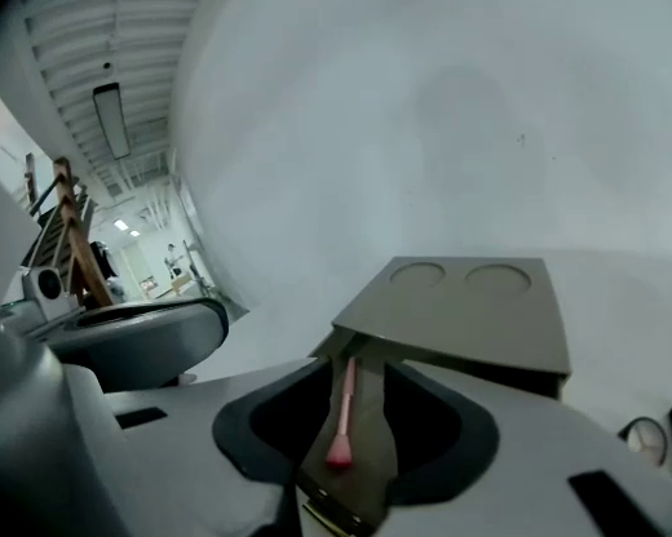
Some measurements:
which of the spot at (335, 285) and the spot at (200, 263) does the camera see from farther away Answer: the spot at (200, 263)
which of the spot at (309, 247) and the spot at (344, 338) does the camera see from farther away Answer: the spot at (309, 247)
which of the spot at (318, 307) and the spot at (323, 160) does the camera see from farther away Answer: the spot at (323, 160)
